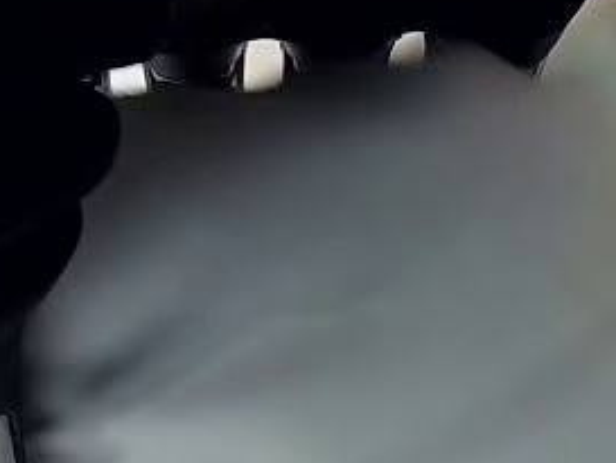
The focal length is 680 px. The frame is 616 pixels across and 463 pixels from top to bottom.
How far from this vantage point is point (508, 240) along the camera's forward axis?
0.364 feet

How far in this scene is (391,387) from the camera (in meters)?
0.108

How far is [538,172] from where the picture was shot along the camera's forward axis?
0.107m

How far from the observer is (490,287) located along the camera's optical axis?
0.368ft

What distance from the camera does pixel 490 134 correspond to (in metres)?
0.108

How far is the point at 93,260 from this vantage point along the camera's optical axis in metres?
0.073

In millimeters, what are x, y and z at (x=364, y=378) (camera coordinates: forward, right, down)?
(107, 9, 23)

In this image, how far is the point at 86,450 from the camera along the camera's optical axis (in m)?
0.083

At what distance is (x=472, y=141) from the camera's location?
0.108 metres

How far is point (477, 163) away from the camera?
109 mm
